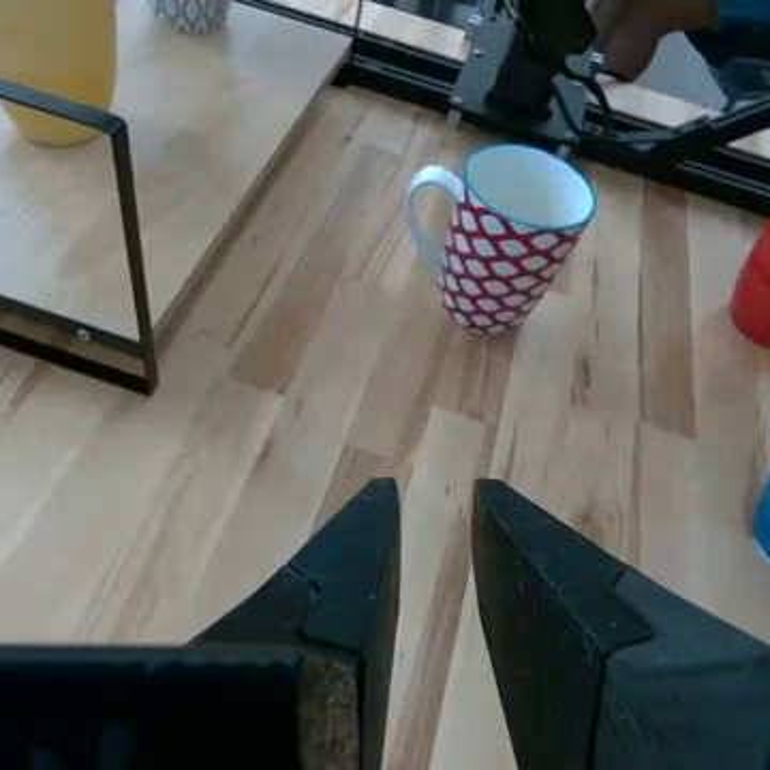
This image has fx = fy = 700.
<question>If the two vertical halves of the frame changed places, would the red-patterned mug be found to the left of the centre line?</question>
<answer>Yes</answer>
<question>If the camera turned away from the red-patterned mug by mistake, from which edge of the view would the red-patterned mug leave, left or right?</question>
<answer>Right</answer>
